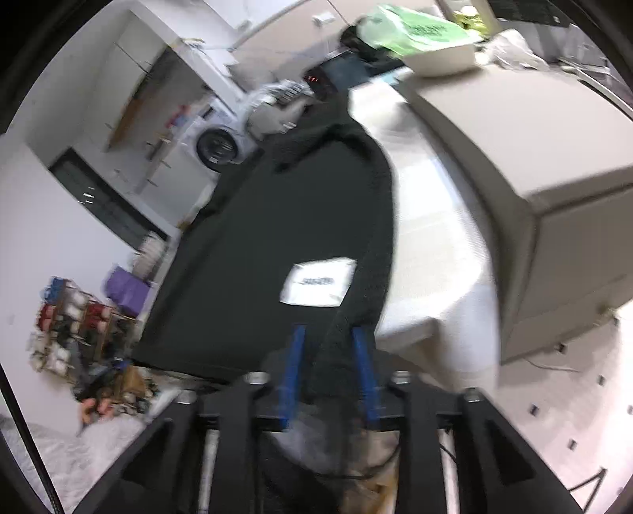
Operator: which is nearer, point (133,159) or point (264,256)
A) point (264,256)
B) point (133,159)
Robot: A
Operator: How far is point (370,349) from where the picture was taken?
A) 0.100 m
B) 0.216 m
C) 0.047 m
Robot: A
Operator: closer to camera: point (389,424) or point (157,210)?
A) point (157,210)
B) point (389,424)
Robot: B
